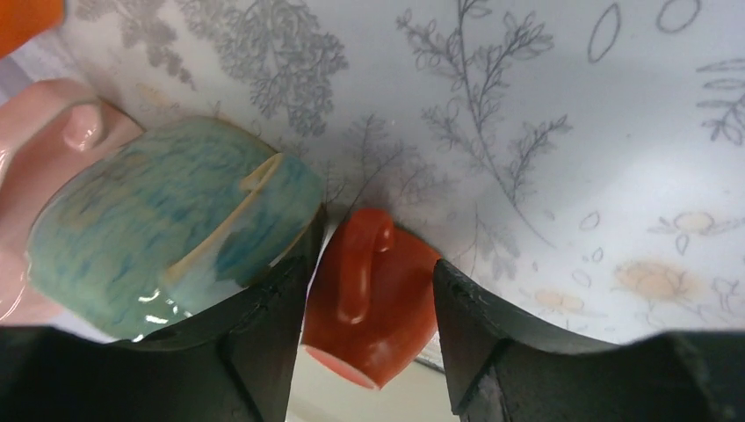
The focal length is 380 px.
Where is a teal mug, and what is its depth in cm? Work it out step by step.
Pixel: (167, 237)
Opposite edges: (53, 298), (283, 155)
Apparent span = √((283 - 53)² + (298 - 155)²) = 271 px
Actual span ≈ 8.9 cm
Depth = focal length × actual span / apparent span = 380 × 8.9 / 271 = 12.5 cm
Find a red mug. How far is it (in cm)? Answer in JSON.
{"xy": [373, 303], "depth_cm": 14.3}
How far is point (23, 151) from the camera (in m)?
0.159
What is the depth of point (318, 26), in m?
0.101
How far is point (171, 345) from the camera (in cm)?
6.1
